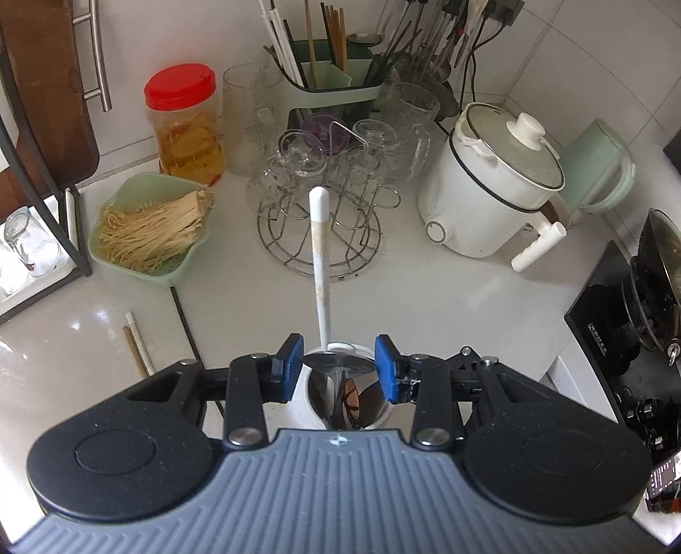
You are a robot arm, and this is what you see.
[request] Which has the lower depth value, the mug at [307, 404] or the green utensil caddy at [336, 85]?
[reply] The mug.
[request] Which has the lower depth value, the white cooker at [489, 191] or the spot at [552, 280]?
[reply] The white cooker at [489, 191].
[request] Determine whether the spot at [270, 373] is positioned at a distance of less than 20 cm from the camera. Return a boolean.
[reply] True
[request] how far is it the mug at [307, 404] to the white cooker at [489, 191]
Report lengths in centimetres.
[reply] Approx. 32.1 cm.
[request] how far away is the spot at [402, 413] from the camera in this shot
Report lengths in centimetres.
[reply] Approx. 33.1 cm.
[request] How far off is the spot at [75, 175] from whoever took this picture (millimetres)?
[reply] Approx. 280 mm.
